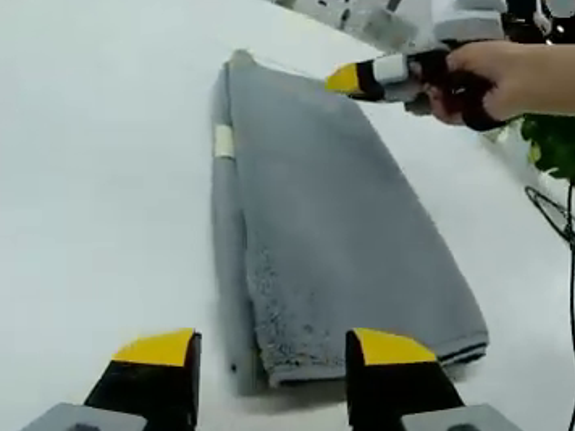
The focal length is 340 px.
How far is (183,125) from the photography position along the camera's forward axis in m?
0.260

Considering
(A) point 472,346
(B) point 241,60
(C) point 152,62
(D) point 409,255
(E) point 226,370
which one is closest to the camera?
(E) point 226,370

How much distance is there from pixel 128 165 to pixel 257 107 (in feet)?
0.463

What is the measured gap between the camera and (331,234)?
218mm

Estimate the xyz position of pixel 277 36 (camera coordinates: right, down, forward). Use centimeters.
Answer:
(-2.1, -35.1, 61.0)

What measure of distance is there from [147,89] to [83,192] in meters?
0.145

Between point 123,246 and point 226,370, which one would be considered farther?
point 123,246

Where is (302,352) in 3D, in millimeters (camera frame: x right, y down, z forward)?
(7, 64, 150)

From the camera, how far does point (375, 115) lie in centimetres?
49.1

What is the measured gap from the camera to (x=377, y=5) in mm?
2565

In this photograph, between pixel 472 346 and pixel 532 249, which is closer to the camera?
pixel 472 346

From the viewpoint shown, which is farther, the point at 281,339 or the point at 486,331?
the point at 486,331

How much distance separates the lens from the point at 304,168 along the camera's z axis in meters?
0.260

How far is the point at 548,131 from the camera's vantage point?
0.607 meters

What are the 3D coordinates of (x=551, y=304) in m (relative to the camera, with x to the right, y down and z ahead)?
(0.327, 0.122, 0.324)

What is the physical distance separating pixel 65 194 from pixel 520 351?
0.367 meters

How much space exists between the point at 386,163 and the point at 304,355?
23.2cm

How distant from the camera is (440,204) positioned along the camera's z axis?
36.4cm

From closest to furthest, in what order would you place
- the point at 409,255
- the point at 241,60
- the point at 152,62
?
1. the point at 409,255
2. the point at 152,62
3. the point at 241,60

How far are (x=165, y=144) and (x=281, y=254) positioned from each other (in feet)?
0.395

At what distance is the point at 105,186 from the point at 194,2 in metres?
0.574

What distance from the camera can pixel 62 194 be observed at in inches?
6.43

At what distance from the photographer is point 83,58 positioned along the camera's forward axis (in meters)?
0.266
